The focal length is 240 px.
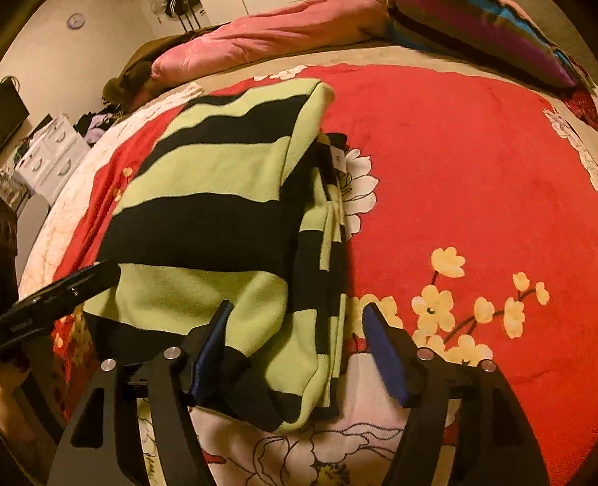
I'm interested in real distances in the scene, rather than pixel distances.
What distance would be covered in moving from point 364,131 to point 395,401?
8.67 inches

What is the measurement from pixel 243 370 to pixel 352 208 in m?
0.13

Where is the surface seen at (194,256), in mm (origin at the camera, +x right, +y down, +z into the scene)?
(-52, 6, 108)

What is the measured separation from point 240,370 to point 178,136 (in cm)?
18.0

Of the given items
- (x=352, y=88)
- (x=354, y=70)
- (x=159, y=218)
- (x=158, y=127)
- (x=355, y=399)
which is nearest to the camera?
(x=355, y=399)

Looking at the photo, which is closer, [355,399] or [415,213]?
[355,399]

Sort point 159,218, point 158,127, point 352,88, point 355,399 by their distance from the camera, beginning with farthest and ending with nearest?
point 158,127 > point 352,88 > point 159,218 > point 355,399

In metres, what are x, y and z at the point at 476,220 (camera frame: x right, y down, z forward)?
(0.124, -0.017, 0.131)

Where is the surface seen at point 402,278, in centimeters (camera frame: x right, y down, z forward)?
(6.1, 2.0, 12.8)

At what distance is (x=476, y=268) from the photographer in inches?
4.53

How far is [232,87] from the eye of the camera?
0.36 meters

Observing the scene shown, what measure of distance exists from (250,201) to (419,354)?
0.10m

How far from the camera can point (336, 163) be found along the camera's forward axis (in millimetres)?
167

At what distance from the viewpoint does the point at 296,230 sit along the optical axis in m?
0.12

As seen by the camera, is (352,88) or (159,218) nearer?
(159,218)

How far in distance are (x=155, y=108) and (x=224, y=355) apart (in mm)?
800

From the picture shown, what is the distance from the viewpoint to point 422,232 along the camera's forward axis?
13.9 centimetres

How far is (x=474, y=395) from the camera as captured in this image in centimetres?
5.0

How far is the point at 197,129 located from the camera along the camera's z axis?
0.512ft

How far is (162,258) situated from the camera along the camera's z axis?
0.11 metres

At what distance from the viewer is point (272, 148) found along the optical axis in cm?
12.7

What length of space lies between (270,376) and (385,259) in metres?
0.09
